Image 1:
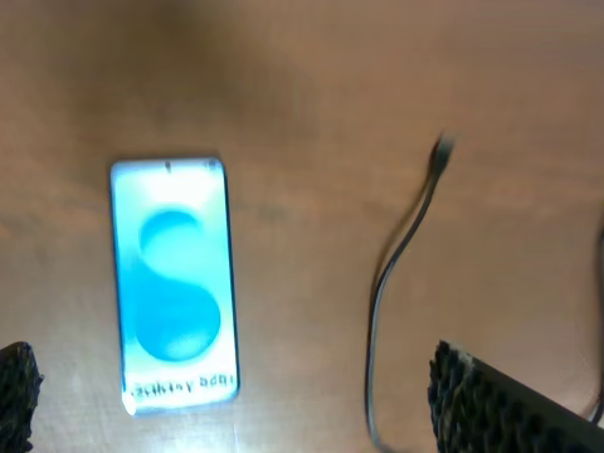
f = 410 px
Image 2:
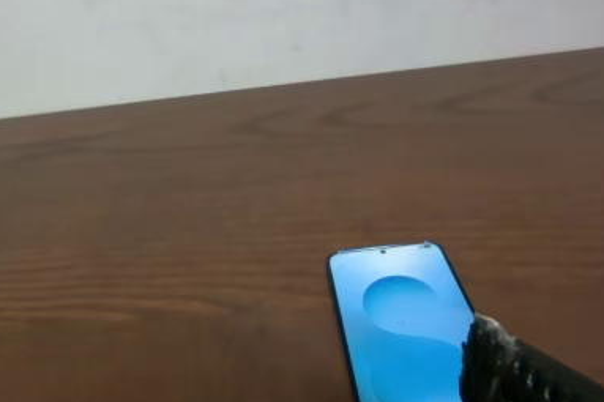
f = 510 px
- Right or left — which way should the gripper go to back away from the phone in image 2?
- left
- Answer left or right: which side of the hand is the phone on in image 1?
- left
